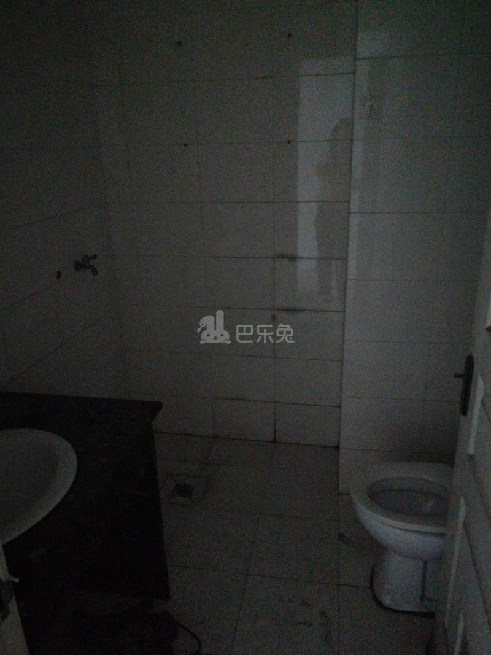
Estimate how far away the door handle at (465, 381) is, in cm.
117.3
